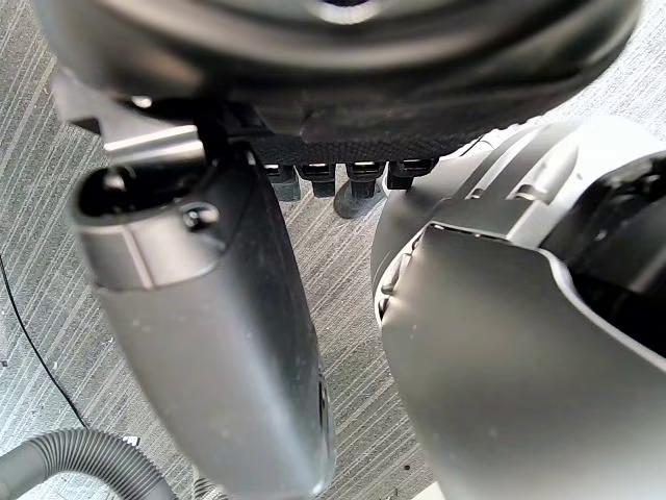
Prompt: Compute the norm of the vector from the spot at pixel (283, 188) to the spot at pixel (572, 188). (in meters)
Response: About 0.098 m

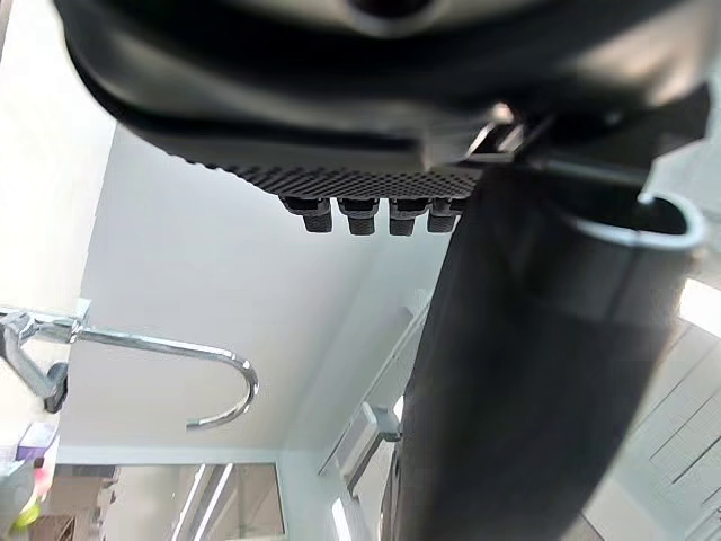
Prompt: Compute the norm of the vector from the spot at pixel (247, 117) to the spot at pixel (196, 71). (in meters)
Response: About 0.007 m

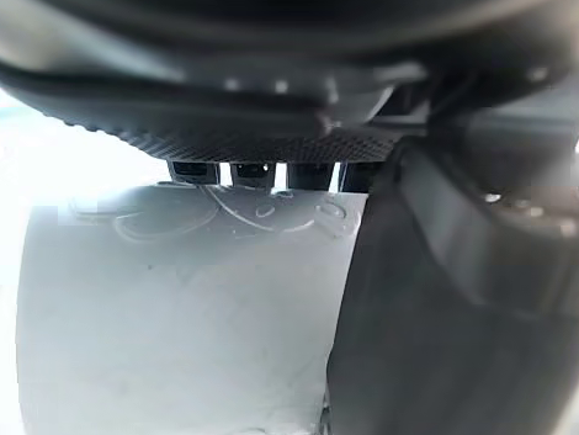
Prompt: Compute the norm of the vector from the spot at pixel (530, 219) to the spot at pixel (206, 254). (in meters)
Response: About 0.058 m

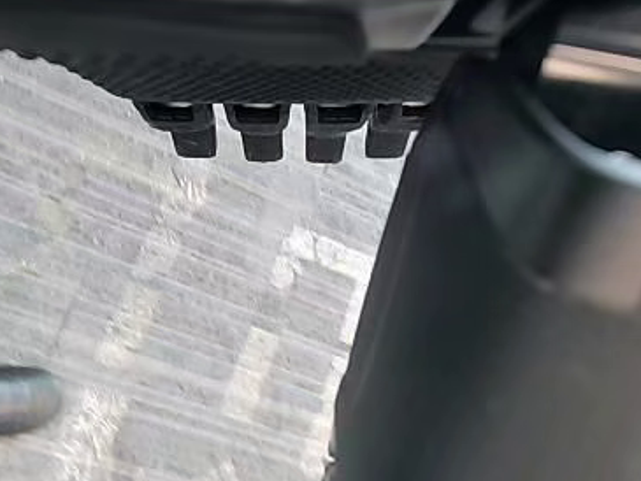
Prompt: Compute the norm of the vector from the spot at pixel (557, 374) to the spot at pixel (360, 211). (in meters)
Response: About 0.684 m

